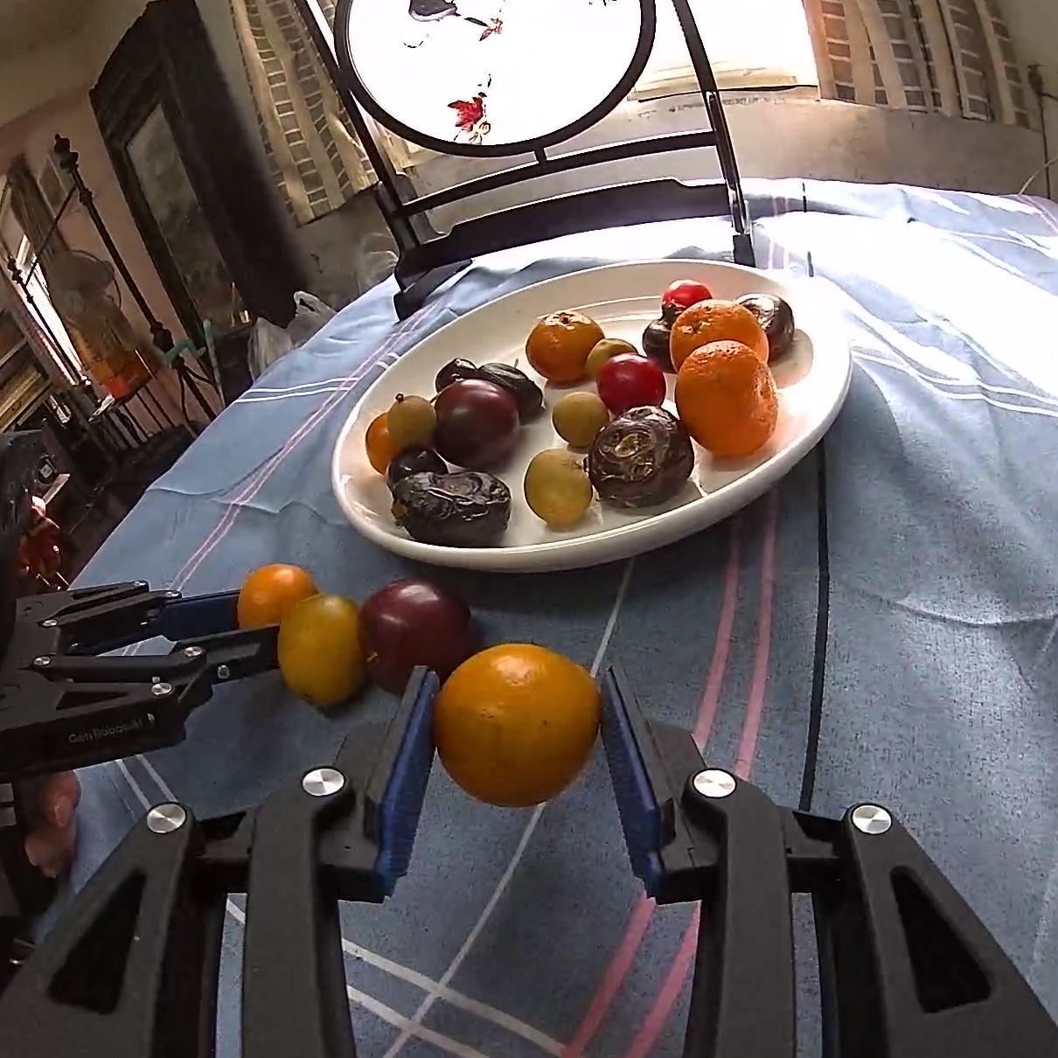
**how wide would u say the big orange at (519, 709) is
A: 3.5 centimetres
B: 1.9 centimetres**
A

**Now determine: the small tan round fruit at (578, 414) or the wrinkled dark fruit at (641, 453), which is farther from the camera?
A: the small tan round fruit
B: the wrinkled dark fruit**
A

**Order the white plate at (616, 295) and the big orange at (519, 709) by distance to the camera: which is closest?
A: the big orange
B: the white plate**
A

